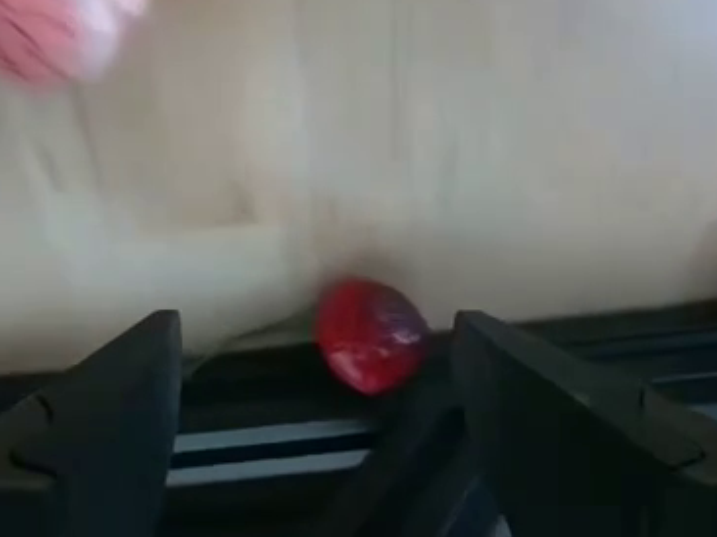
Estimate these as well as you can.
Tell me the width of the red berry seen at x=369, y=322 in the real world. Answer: Best guess: 2.4 centimetres.
